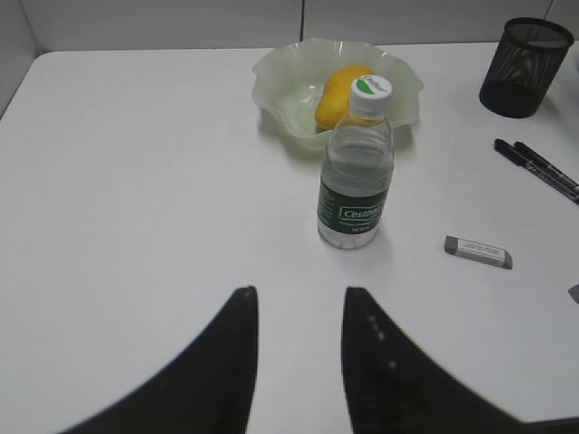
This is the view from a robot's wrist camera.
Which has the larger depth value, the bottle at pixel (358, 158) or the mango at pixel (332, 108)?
The mango lies farther out.
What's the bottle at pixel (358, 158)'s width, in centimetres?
6.0 cm
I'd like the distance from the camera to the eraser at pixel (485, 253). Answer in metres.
About 0.427 m.
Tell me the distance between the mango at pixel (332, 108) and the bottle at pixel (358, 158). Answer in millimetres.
Somewhere around 184 mm.
